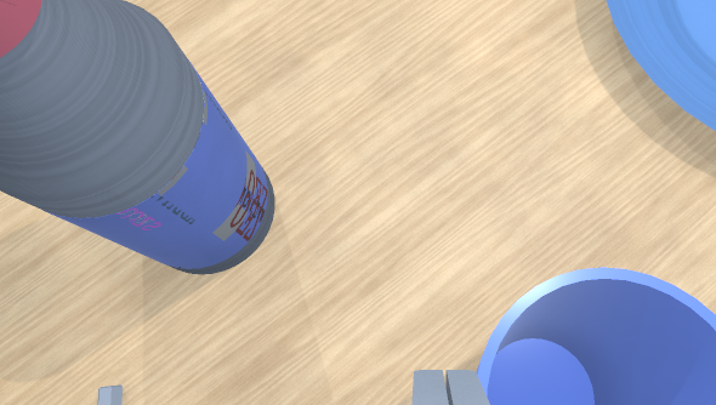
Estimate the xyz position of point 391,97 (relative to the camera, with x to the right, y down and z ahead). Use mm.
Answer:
(16, -51, 269)

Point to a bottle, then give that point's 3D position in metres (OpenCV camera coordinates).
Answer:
(66,92), at (-0.065, -0.024, 0.125)

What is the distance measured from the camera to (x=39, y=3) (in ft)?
0.376

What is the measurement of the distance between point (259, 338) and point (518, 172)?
0.137m

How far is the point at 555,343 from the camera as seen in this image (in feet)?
0.747

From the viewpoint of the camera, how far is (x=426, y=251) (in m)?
0.247

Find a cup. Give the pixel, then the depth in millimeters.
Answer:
(624, 380), 196 millimeters

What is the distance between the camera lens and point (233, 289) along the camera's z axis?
0.248 meters

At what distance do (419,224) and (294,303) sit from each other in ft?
0.212

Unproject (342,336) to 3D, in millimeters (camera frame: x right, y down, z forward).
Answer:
(-6, 57, 239)

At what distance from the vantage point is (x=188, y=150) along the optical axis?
0.523ft

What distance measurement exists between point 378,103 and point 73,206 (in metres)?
0.155

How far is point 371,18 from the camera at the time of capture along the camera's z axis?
0.927 feet

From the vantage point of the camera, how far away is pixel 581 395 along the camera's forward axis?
0.221 meters

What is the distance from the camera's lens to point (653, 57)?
0.246m
